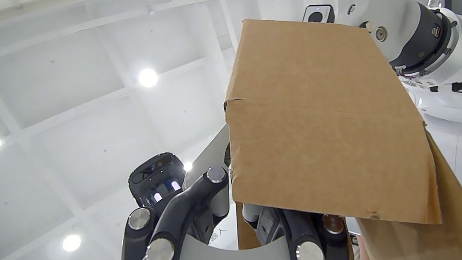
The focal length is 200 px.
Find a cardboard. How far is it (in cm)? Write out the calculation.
Location: (327, 131)
Edges: (226, 110), (423, 127)
Apparent size = sqrt((423 - 226)^2 + (127 - 110)^2) = 198 px
Physical size: about 7.2 cm
Distance = focal length * physical size / apparent size = 200 * 7.2 / 198 = 7.3 cm
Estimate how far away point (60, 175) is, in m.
3.17
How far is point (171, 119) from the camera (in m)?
3.65
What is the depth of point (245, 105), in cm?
7.4
